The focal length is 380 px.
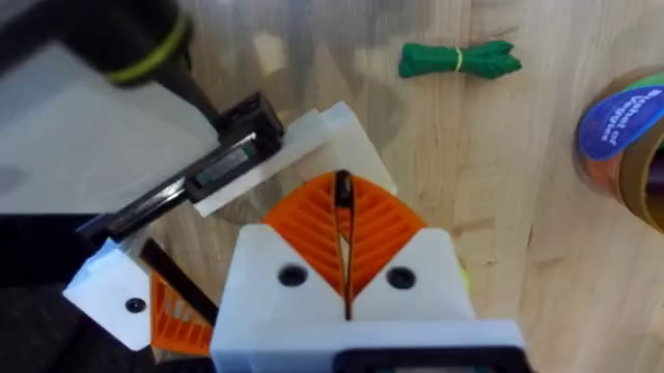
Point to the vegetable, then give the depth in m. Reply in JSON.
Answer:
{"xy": [455, 59], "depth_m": 0.325}

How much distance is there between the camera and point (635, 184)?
1.004ft

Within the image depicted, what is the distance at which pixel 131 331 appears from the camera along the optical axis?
0.694 feet

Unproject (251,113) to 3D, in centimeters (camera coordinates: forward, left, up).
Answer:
(17.6, 3.9, 3.1)

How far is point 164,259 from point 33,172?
12.3 cm

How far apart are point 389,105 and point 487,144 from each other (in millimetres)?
110

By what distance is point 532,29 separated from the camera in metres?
0.343

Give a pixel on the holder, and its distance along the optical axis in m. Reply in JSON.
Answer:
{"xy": [633, 171], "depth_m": 0.306}

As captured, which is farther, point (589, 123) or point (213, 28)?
point (589, 123)

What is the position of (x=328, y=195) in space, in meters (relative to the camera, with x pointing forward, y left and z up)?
(0.181, 0.004, -0.007)

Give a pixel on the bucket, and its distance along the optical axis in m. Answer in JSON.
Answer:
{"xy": [623, 135], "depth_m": 0.319}

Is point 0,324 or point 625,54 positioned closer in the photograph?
point 625,54

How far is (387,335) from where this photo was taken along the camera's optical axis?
0.358 ft

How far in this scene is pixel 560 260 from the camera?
0.450m

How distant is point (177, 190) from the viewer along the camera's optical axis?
0.172 metres

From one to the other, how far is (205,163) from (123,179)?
0.035 metres

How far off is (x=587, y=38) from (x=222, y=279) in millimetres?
440

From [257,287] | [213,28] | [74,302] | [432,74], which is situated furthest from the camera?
[432,74]

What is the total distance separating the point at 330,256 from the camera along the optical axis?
15.6 centimetres

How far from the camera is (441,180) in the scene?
397 millimetres
